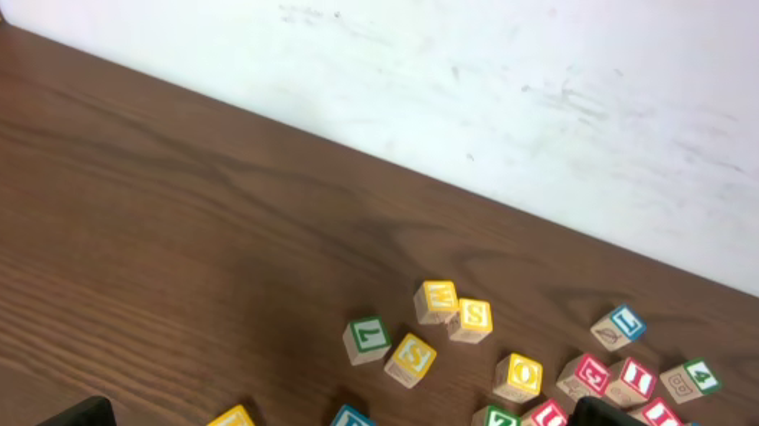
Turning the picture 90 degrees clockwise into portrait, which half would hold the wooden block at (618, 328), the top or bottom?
Bottom.
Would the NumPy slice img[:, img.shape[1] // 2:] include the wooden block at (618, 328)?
Yes.
